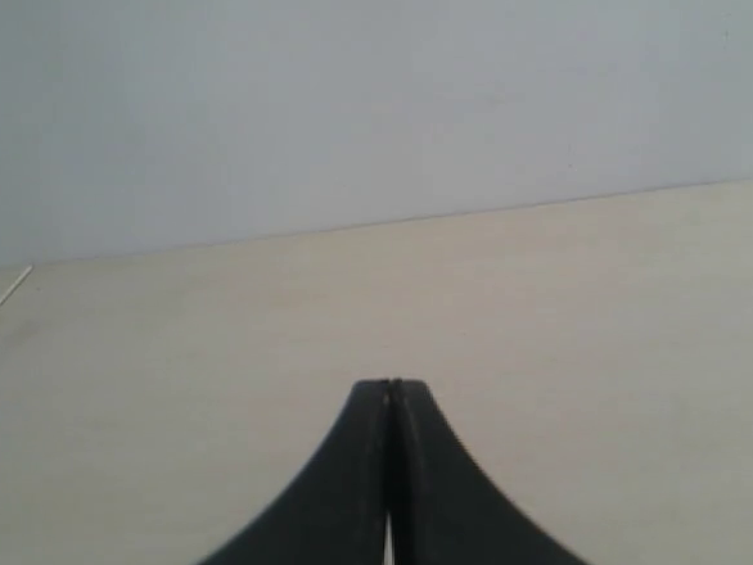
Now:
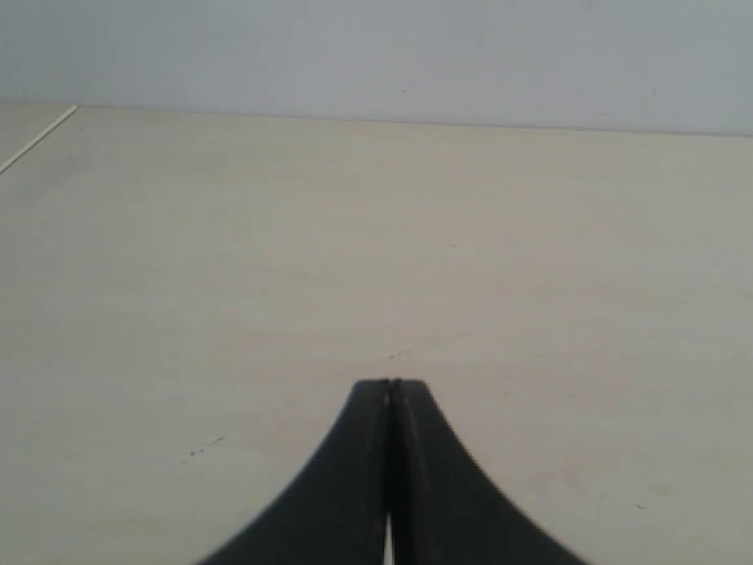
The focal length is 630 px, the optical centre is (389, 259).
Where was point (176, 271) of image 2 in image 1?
[145, 422]
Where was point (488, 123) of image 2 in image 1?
[427, 218]
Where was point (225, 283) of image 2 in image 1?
[194, 425]
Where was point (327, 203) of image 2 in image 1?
[284, 324]
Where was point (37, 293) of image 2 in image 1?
[11, 470]
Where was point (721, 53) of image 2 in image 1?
[621, 123]
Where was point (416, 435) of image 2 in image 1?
on the gripper
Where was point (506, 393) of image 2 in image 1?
hidden
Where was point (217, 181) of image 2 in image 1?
[177, 321]
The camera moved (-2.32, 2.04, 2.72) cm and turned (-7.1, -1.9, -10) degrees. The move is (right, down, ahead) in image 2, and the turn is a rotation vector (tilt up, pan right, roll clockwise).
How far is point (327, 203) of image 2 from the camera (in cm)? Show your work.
Same point in image 1: (284, 324)
Lens distortion: small
With the camera's turn undone = (284, 324) rotated by (7.1, 1.9, 10) degrees = (303, 229)
Disparity in y = 229 − 203 = 26 px
Pixels from centre = 229 − 259 = -30 px
Depth = (focal length × move down − pixels from centre × move ahead) / disparity = (630 × 2.04 − (-30) × 2.72) / 26 = (1285.2 − (-81.6)) / 26 = 1366.8 / 26 = 52.6 cm
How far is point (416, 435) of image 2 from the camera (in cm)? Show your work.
Same point in image 1: it moves with the camera, so can't triangulate
Depth ≈ 9.3 cm
